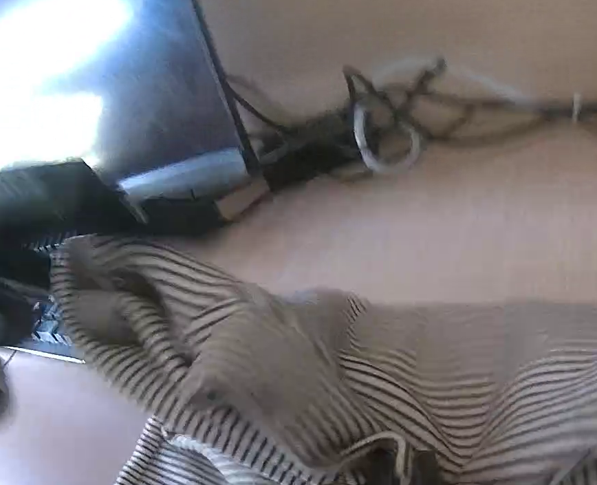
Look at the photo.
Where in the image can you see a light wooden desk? x=532, y=234
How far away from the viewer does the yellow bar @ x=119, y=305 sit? No yellow bar in view
